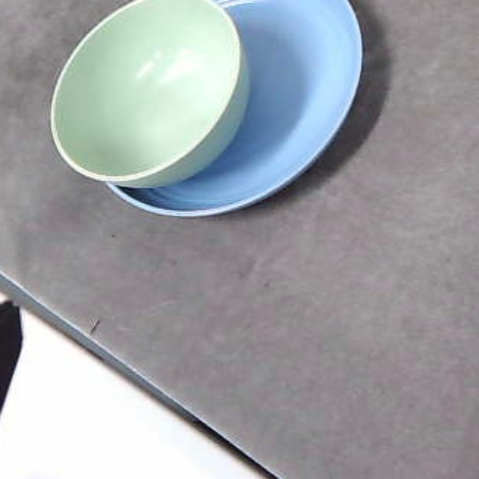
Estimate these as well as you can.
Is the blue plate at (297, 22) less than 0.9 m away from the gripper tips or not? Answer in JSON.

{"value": true}

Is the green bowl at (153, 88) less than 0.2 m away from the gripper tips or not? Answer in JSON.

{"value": false}

